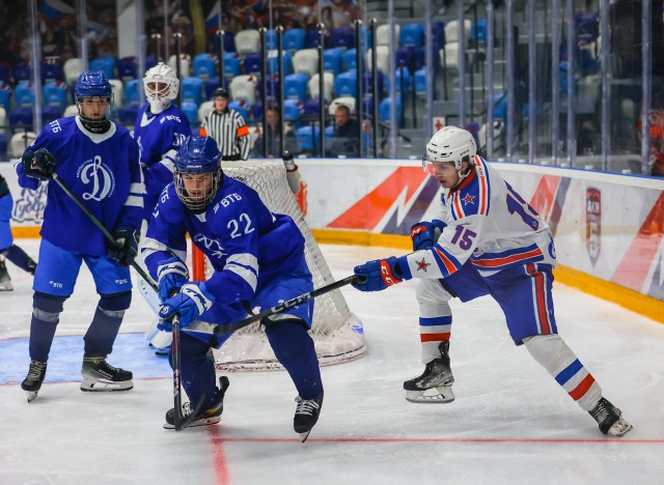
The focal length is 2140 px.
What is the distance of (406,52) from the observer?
16044 millimetres

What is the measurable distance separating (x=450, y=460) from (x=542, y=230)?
3.25 ft

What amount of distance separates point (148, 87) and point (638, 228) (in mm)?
2548

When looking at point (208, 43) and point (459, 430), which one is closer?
point (459, 430)

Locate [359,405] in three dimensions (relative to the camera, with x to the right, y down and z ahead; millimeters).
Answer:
(91, 540, 7078)

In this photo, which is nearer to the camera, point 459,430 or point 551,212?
point 459,430

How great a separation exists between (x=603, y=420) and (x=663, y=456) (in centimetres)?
38

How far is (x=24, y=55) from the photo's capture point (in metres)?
18.2

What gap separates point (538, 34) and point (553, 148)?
0.81 meters

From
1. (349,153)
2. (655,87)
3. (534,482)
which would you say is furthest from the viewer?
(349,153)

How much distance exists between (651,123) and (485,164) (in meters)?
4.25

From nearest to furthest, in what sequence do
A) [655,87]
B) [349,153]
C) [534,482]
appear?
[534,482], [655,87], [349,153]

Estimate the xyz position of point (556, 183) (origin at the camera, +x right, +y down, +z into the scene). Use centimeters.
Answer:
(125, -33, 1197)

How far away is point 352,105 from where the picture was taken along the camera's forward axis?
17.0 metres

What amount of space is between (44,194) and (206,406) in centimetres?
1029

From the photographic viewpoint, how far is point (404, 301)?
11.1 metres

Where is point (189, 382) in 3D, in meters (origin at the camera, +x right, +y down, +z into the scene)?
(-0.42, 0.41, 6.32)

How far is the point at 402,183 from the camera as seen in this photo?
15.2 meters

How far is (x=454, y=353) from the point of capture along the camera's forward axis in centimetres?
862

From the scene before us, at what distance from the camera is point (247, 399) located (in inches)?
286

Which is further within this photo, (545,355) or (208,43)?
(208,43)

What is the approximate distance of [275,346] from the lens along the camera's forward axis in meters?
6.10

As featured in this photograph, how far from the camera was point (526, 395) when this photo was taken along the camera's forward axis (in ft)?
23.9
